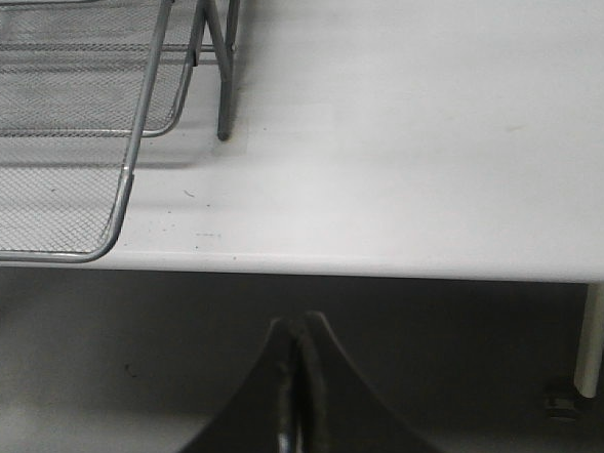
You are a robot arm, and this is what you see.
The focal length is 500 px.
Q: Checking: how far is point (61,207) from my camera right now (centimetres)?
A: 42.2 centimetres
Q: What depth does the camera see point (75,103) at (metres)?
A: 0.458 metres
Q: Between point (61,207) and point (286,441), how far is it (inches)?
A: 16.1 inches
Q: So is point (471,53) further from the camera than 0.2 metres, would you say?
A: yes
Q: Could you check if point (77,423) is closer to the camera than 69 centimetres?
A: no
